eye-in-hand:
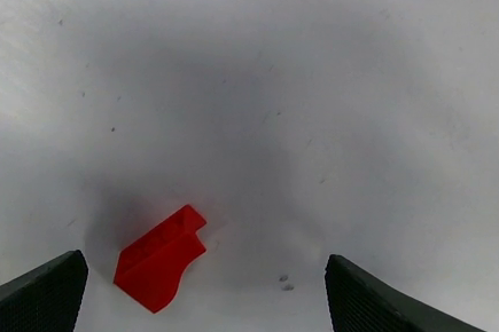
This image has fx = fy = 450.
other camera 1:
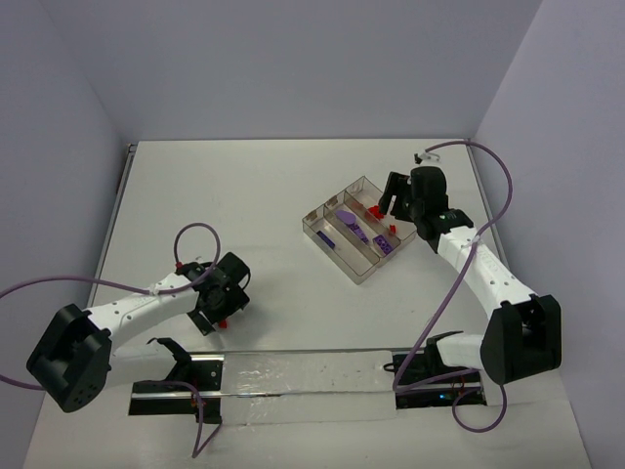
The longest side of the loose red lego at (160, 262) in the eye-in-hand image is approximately 35 millimeters.
